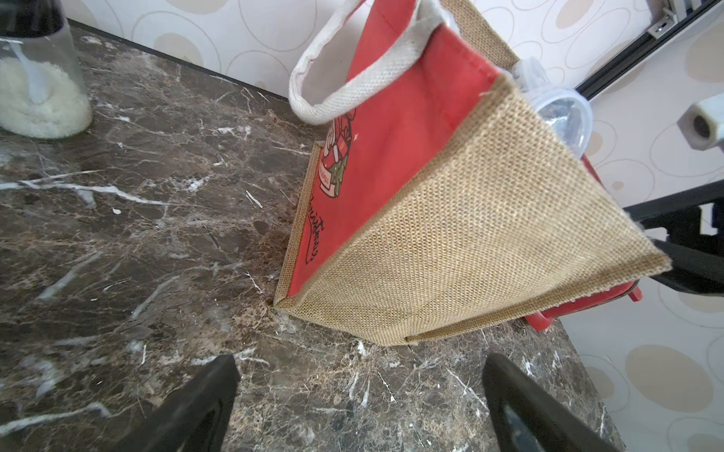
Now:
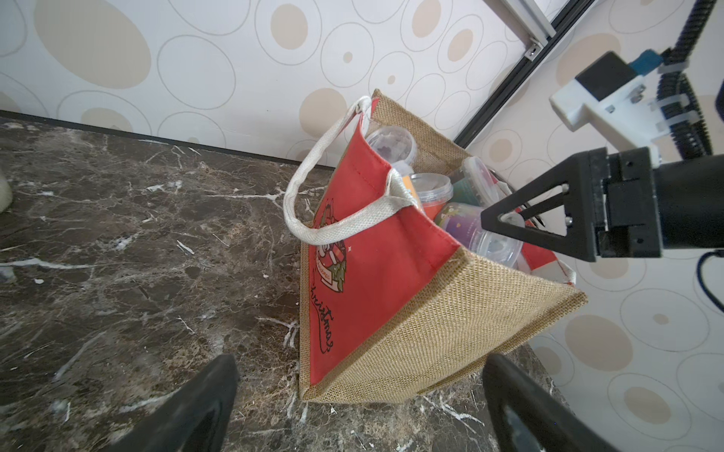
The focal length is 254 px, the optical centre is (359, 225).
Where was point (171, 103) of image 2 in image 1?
[245, 38]
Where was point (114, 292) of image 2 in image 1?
[186, 235]
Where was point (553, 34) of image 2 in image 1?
[697, 6]
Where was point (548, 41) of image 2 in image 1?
[686, 14]
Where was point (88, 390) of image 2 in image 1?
[162, 335]
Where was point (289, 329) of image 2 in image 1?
hidden
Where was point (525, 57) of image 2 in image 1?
[648, 33]
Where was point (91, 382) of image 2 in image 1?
[165, 328]
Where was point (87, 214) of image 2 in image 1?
[161, 147]
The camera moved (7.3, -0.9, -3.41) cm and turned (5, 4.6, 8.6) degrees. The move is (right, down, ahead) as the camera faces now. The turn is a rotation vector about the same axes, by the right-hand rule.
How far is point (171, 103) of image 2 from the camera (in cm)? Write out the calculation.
Same point in image 1: (245, 38)
Lens distortion: small, but non-square pixels can throw off triangulation
Depth ~ 40.8 cm
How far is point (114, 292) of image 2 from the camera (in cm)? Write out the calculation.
Same point in image 1: (186, 235)
Lens distortion: small
Without the rotation = (186, 235) rotated by (-5, -4.6, -8.6) degrees = (158, 288)
Shift in x = 158 - 114 = 44 px
Pixels from centre = 158 - 359 = -201 px
Depth = (focal length * move right - pixels from centre * move ahead) / shift = (254 * 7.3 - (-201) * (-3.41)) / 44 = (1854.2 - 685.41) / 44 = 1168.79 / 44 = 26.6 cm
